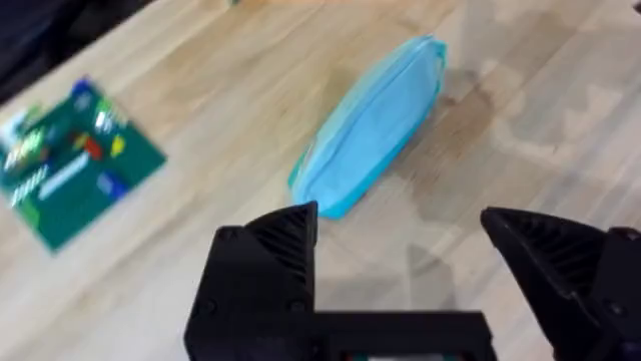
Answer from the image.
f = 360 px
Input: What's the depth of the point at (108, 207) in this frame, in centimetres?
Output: 41.3 centimetres
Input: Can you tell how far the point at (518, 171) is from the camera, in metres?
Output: 0.422 metres
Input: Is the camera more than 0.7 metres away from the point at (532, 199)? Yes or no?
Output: no
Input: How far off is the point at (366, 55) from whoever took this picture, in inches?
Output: 18.7 inches
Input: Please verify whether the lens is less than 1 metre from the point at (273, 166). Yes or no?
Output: yes
